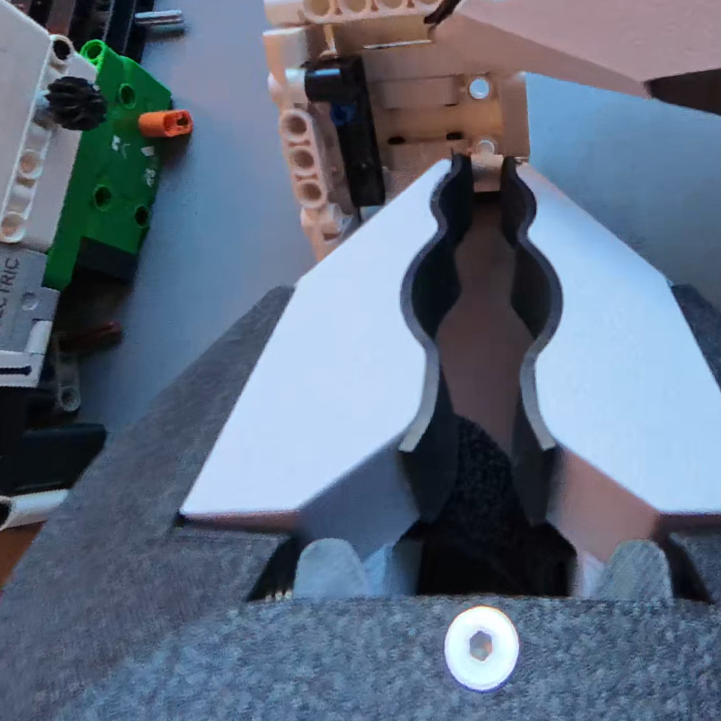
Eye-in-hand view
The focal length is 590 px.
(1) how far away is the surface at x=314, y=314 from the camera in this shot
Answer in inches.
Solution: approximately 3.7 inches
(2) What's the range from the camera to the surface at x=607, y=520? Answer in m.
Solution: approximately 0.069 meters
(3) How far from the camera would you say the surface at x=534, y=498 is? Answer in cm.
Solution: approximately 8.1 centimeters
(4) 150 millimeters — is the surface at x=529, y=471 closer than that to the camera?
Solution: yes
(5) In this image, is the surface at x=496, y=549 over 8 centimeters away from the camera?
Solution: yes
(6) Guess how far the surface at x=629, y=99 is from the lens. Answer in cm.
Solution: approximately 14.9 centimeters
